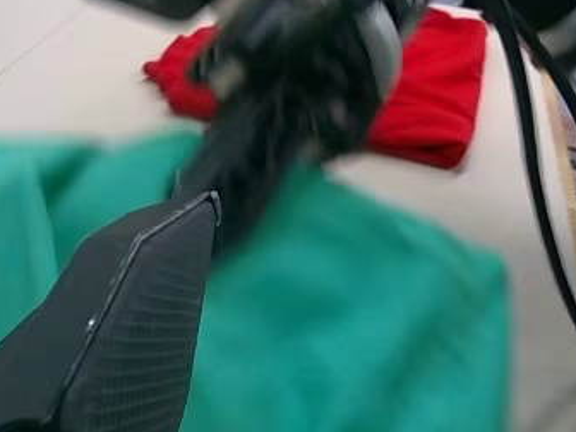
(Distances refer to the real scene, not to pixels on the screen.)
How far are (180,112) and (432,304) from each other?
22.1 cm

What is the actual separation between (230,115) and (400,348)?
108mm

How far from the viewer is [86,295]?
70 mm

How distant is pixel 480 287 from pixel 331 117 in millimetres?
113

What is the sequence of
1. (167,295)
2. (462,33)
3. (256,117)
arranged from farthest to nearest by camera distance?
(462,33) > (256,117) > (167,295)

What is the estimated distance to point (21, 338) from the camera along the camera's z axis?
0.07m

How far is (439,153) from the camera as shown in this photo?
0.41 m

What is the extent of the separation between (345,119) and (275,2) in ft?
0.16

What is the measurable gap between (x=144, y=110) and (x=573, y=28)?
0.848 ft

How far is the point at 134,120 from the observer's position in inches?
16.41

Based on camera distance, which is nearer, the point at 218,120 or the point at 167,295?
the point at 167,295

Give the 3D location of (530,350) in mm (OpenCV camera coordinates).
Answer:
(102, 57, 280)

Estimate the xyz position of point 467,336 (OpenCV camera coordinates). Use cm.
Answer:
(7.4, 5.0, 27.5)

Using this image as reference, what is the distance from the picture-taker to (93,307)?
0.07 meters

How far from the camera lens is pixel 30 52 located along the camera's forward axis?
47.9 cm

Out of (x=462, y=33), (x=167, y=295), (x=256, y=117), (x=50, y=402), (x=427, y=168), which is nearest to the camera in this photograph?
(x=50, y=402)

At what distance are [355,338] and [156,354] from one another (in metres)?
0.18

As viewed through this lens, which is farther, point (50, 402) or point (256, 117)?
point (256, 117)

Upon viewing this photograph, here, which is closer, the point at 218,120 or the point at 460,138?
the point at 218,120

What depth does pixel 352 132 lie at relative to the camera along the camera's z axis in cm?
24.6

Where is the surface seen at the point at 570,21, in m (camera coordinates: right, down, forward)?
(0.129, -0.089, 0.291)

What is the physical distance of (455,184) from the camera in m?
0.39

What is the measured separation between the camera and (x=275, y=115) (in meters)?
0.22
